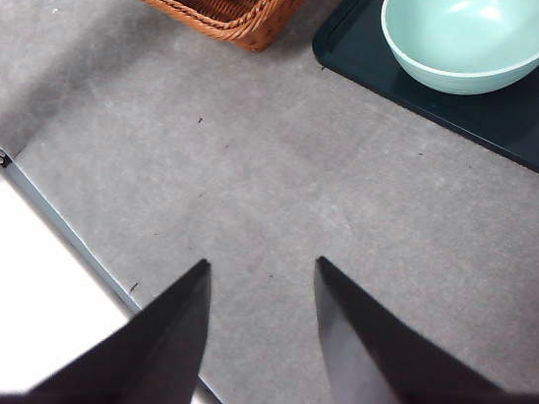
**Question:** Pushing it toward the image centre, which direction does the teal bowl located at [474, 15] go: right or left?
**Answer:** Left

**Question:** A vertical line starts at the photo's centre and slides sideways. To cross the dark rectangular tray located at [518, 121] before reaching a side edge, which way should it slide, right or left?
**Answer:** Right

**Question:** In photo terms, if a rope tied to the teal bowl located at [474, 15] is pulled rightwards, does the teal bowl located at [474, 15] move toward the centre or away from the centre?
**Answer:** Away from the centre

